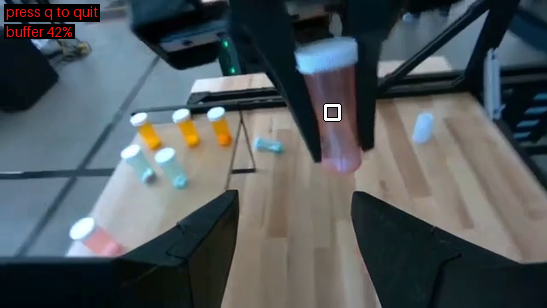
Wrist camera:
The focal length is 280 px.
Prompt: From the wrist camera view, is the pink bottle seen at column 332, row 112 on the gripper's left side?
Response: no

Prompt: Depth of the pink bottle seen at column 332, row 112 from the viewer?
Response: 11.3 cm

